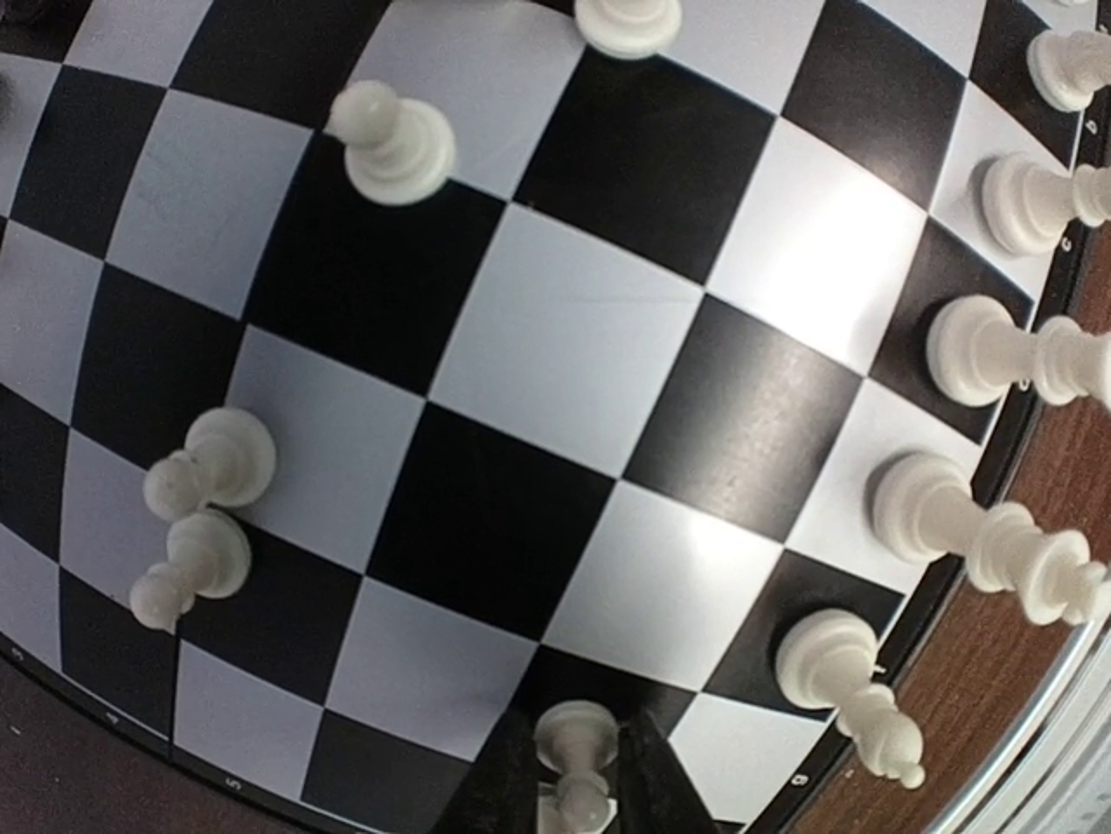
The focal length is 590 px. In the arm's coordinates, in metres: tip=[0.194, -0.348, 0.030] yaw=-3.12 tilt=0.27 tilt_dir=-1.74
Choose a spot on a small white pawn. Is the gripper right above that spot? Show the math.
Small white pawn: pixel (205, 542)
Where the gripper would land: (578, 736)
Error right in the picture ≈ -0.061 m
Error up in the picture ≈ 0.036 m
Picture right, in the arm's axes = (cos(yaw), sin(yaw)) = (cos(-3.12), sin(-3.12)) = (-1.000, -0.022)
Picture up, in the arm's axes = (-sin(yaw), cos(yaw)) = (0.022, -1.000)
Move = error right × picture right + error up × picture up = -0.061 × (-1.000, -0.022) + 0.036 × (0.022, -1.000) = (0.062, -0.035) m
New position = tip + move = (0.194, -0.348) + (0.062, -0.035) = (0.256, -0.383) m
Distance to move = √(0.062² + (-0.035)²) = 0.071 m
Lined up (within 0.02 m)? 0.071 ≥ 0.02, so no
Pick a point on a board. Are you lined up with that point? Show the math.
Board: pixel (584, 398)
Where the gripper would land: (578, 736)
Error right in the picture ≈ 0.000 m
Error up in the picture ≈ 0.058 m
Picture right, in the arm's axes = (cos(yaw), sin(yaw)) = (cos(-3.12), sin(-3.12)) = (-1.000, -0.022)
Picture up, in the arm's axes = (-sin(yaw), cos(yaw)) = (0.022, -1.000)
Move = error right × picture right + error up × picture up = 0.000 × (-1.000, -0.022) + 0.058 × (0.022, -1.000) = (0.001, -0.058) m
New position = tip + move = (0.194, -0.348) + (0.001, -0.058) = (0.195, -0.406) m
Distance to move = √(0.001² + (-0.058)²) = 0.058 m
Lined up (within 0.02 m)? 0.058 ≥ 0.02, so no
